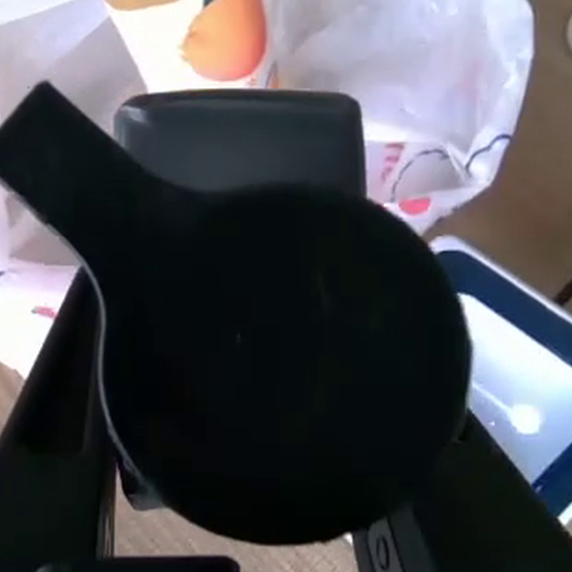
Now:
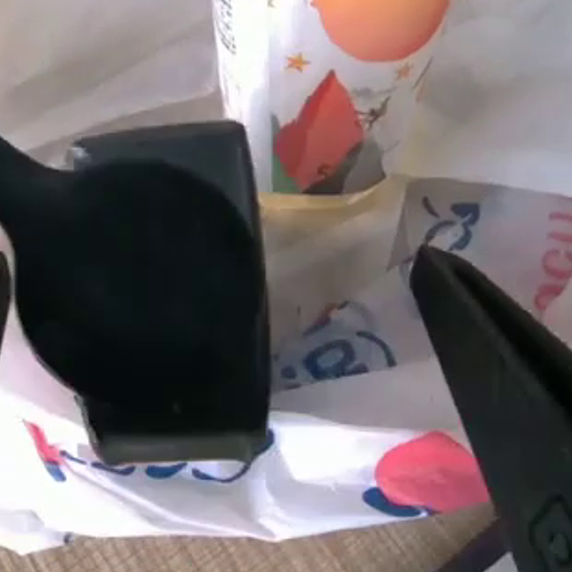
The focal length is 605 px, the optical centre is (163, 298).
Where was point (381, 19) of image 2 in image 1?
[224, 62]
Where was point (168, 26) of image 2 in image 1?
[126, 73]
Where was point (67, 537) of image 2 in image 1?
hidden
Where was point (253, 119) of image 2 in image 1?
hidden
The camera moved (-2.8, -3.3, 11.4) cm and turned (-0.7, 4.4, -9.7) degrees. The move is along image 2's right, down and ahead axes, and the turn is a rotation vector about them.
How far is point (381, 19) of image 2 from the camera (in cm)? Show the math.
Same point in image 1: (224, 62)
Lens distortion: small
Without the rotation = (224, 62) rotated by (0.7, -4.4, 9.7) degrees = (217, 65)
Parallax in x = 217 − 381 = -164 px
Pixels from centre = 217 − 163 = 54 px
Depth = (focal length × move right − pixels from centre × move ahead) ÷ parallax = (605 × (-2.8) − 54 × 11.4) ÷ (-164) = (-1694 − 615.6) ÷ (-164) = -2309.6 ÷ (-164) = 14.1 cm
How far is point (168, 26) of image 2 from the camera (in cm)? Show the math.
Same point in image 1: (126, 73)
Lens distortion: small
Without the rotation = (126, 73) rotated by (0.7, -4.4, 9.7) degrees = (119, 56)
Parallax in x = 119 − 168 = -49 px
Pixels from centre = 119 − 163 = -44 px
Depth = (focal length × move right − pixels from centre × move ahead) ÷ parallax = (605 × (-2.8) − (-44) × 11.4) ÷ (-49) = (-1694 − (-501.6)) ÷ (-49) = -1192.4 ÷ (-49) = 24.3 cm
